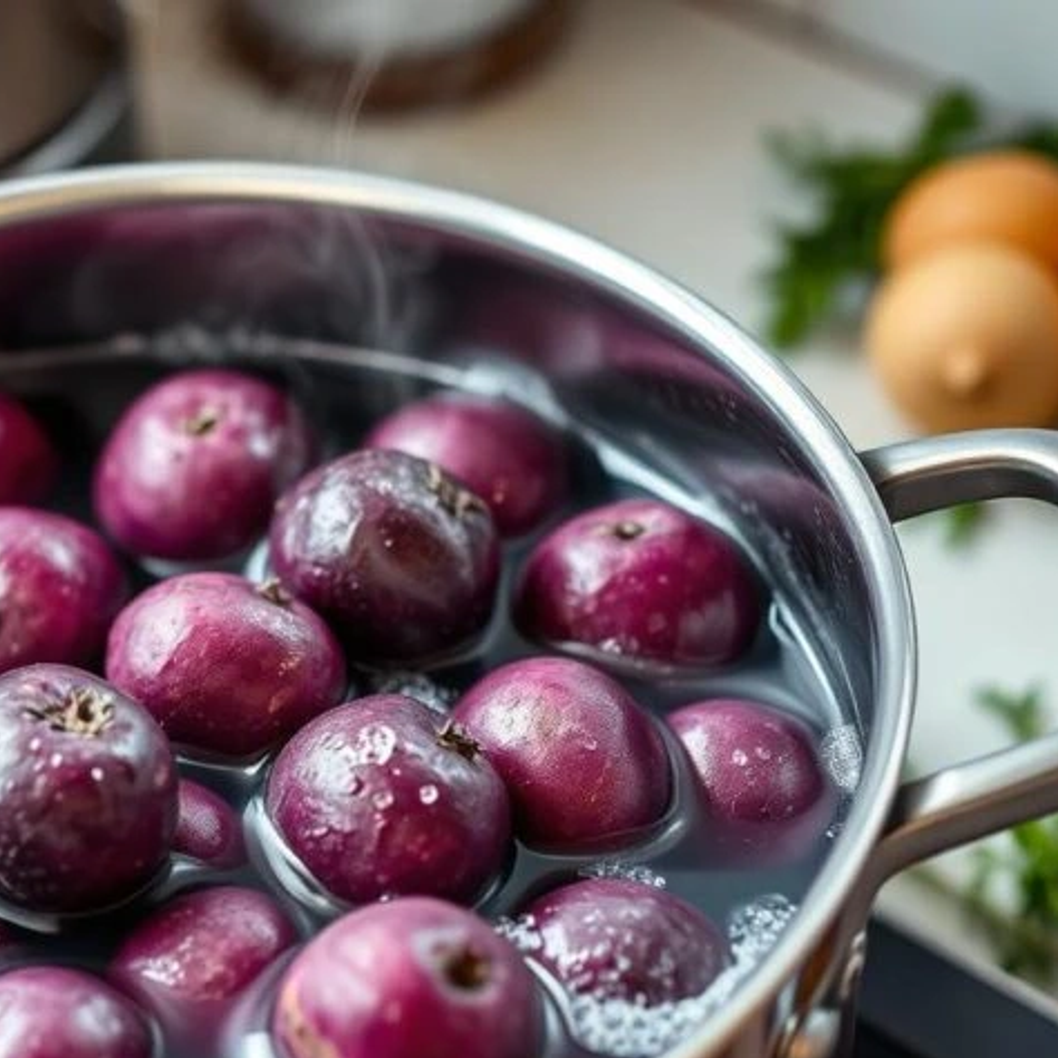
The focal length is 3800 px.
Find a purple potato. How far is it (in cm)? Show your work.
Pixel: (409, 1021)
Opposite edges: (277, 1003), (545, 1039)
Size in pixels = √((545 − 277)² + (1039 − 1003)²) = 270 px
Physical size ≈ 4.7 cm
Distance from the camera = focal length × physical size ÷ size in pixels = 3800 × 4.7 ÷ 270 = 66.1 cm
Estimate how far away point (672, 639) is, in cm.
76.6
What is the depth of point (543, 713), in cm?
72.8
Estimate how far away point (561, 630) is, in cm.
77.5
